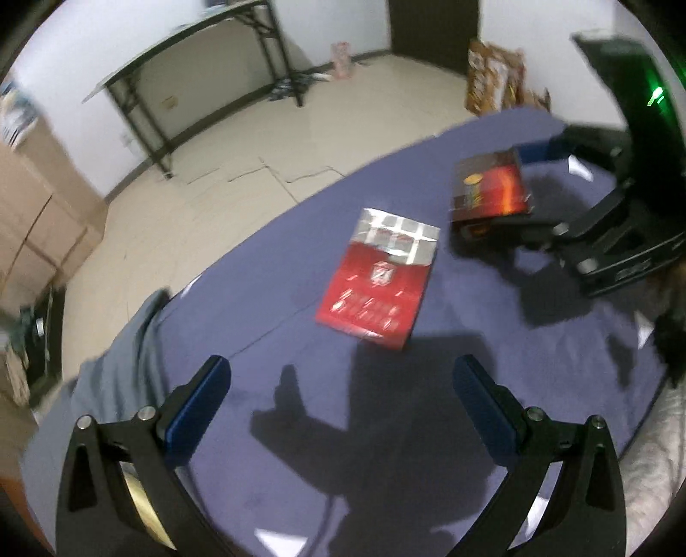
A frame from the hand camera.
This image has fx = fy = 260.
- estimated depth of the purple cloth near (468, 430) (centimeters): 12.7
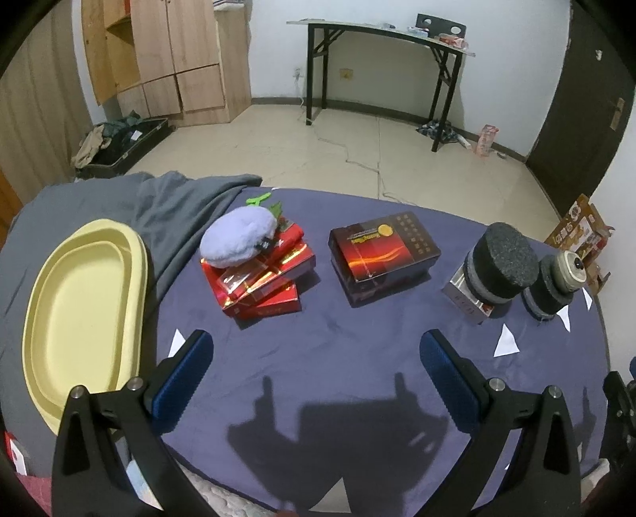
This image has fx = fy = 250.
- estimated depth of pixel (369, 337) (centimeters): 20.2
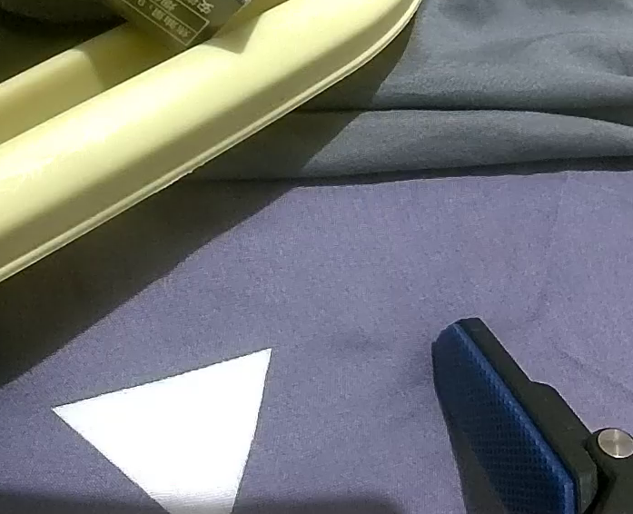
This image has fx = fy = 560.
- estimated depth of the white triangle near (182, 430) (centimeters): 9.9
